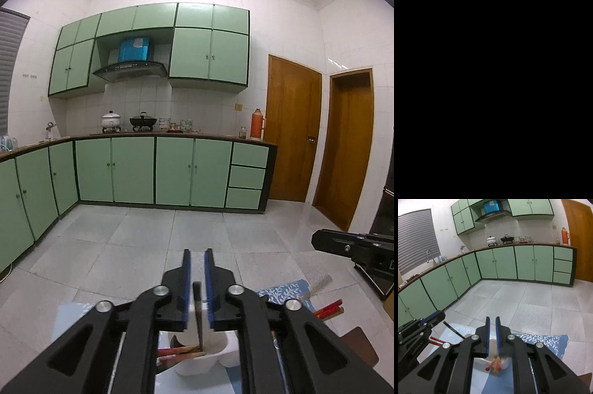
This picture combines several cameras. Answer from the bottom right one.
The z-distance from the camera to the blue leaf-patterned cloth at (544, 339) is 313 millimetres.
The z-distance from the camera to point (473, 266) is 1998 millimetres.
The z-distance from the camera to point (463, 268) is 1721 millimetres.
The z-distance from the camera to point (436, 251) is 1582 millimetres.
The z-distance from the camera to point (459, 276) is 1656 millimetres.
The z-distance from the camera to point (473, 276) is 2043 millimetres.
